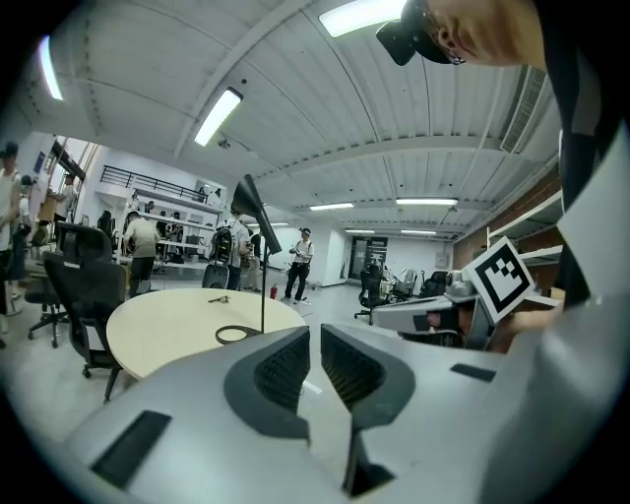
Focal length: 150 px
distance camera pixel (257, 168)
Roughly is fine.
298 centimeters
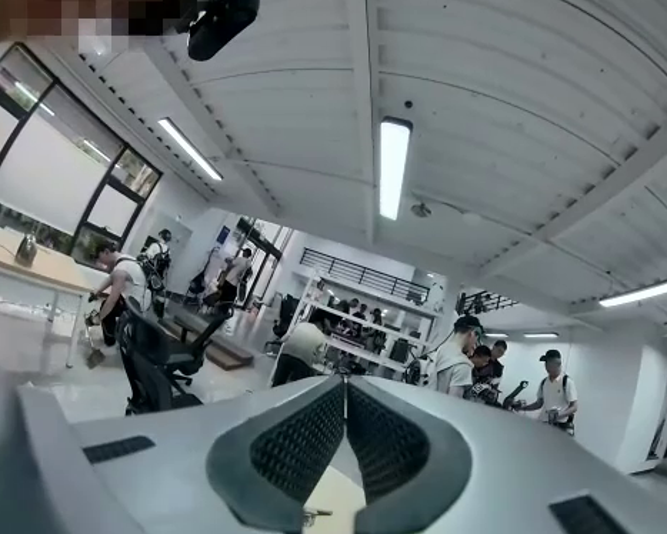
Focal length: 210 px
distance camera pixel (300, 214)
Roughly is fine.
408 centimeters
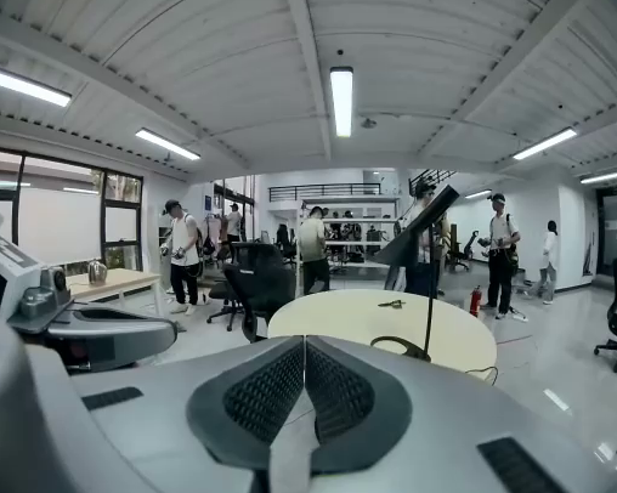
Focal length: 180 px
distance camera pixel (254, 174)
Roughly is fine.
410 centimeters
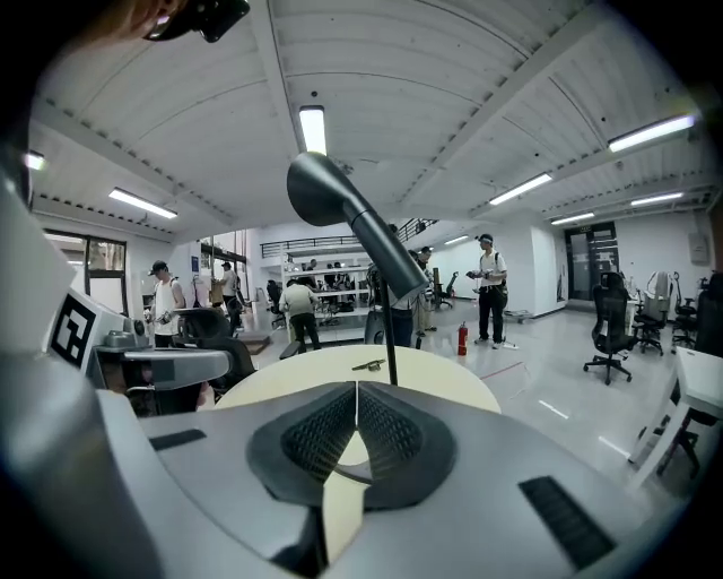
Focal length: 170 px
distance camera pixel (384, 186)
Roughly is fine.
281 centimeters
